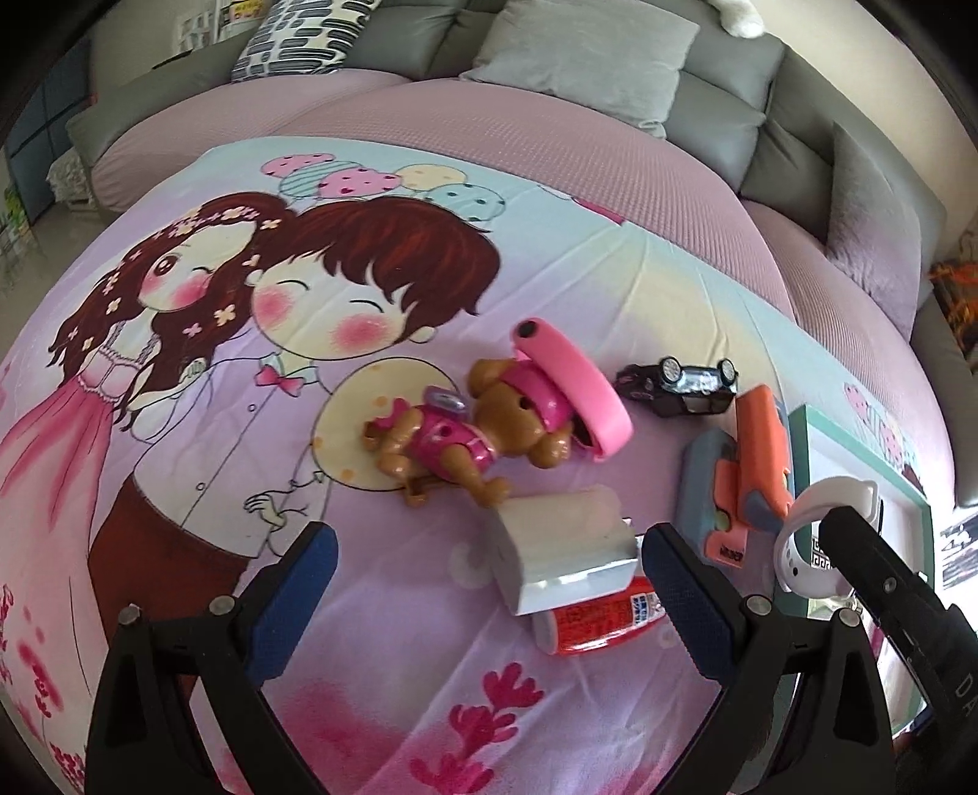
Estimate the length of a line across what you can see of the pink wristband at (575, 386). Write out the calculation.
Real size ≈ 6.2 cm
Opposite edges: (528, 318), (619, 449)
Size in pixels = sqrt((619 - 528)^2 + (449 - 318)^2) = 160 px
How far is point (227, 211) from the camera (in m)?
0.197
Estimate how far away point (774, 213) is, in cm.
56.6
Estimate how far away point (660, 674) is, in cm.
12.4
